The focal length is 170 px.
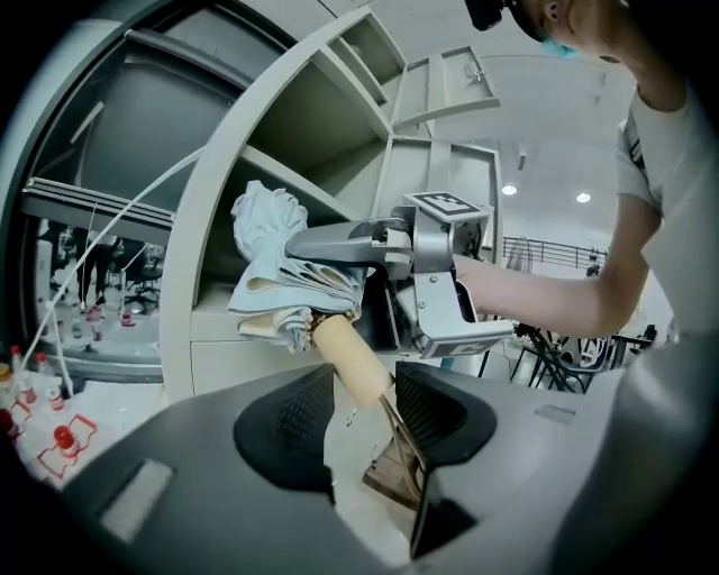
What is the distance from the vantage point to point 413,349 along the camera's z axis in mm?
135

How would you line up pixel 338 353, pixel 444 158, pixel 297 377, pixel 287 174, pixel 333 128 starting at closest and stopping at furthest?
pixel 297 377 → pixel 338 353 → pixel 287 174 → pixel 444 158 → pixel 333 128

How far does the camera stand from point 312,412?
77mm

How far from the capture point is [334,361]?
0.10 metres

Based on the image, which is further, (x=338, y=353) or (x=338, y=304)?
(x=338, y=304)

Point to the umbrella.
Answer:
(272, 275)

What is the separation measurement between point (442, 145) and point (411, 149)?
0.07m

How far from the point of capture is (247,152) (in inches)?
6.51

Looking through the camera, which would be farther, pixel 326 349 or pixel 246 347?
pixel 246 347

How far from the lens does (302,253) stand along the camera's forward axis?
13.6 centimetres

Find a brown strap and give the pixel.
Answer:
(401, 455)

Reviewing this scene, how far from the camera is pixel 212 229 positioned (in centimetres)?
38.8

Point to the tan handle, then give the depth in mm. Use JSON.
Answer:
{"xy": [351, 358], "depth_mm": 101}

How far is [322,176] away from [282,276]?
1.593ft

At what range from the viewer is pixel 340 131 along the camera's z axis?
0.34 m

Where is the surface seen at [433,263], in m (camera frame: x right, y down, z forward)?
(0.050, -0.015, 0.112)

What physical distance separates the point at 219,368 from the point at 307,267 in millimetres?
151

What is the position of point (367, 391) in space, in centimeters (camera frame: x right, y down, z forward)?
(0.5, 7.2, 10.3)

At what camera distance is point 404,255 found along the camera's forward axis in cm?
13.0

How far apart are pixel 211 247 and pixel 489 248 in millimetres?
687
